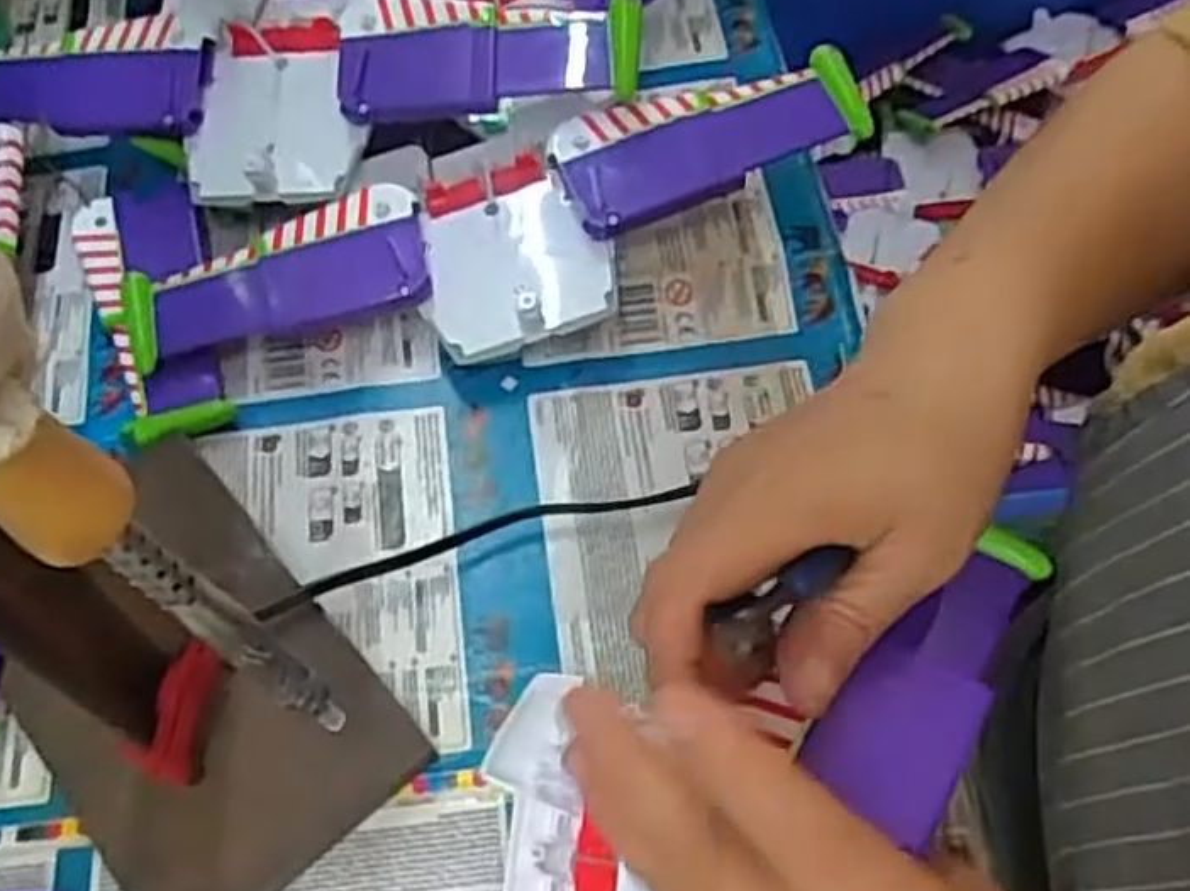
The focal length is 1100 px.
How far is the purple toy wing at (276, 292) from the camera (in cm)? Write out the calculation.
Endpoints: (124, 320), (424, 236)
True size ≈ 12.4 cm
Size in the image = sqrt((424 - 124)^2 + (320 - 236)^2) = 312 px
Depth = focal length * true size / size in the image = 1100 * 12.4 / 312 = 43.7 cm
